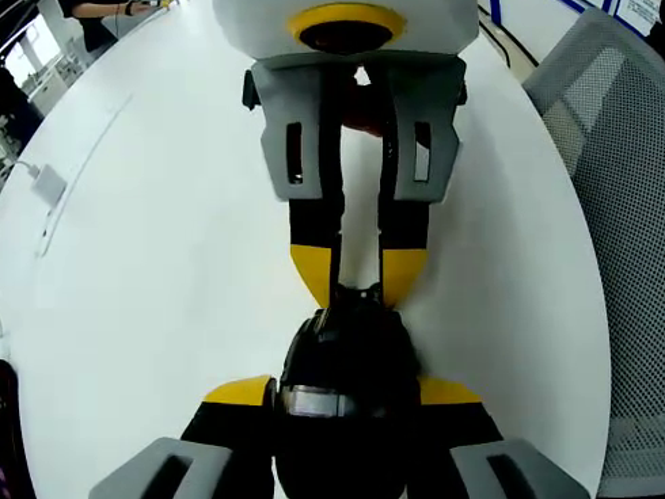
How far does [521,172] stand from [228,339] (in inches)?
10.19

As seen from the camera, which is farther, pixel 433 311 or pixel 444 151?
pixel 433 311

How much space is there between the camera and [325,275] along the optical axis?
0.149 meters

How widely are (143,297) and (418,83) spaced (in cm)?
22.6

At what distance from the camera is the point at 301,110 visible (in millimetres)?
110

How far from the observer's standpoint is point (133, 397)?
15.2 cm

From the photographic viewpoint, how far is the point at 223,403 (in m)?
0.083

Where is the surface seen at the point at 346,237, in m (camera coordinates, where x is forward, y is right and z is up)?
(0.196, 0.010, 0.008)

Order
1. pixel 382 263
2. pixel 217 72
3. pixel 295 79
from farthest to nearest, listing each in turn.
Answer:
1. pixel 217 72
2. pixel 382 263
3. pixel 295 79

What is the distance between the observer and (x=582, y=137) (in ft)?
0.642

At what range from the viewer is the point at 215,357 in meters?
0.162

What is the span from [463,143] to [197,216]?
0.755 feet

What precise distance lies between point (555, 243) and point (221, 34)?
598mm

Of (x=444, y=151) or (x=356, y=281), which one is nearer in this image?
(x=444, y=151)

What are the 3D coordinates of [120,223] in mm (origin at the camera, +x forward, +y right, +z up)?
(222, -206, 25)

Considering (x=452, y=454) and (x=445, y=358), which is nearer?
(x=452, y=454)

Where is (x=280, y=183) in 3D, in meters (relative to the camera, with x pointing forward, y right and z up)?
(0.127, -0.024, 0.030)

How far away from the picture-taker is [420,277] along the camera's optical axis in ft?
0.588

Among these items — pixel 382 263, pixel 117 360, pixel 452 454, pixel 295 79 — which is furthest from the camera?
pixel 117 360

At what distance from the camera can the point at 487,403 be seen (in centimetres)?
14.2

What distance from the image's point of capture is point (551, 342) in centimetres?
14.8

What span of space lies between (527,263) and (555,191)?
3.24 inches

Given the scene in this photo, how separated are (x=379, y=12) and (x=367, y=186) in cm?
16.1
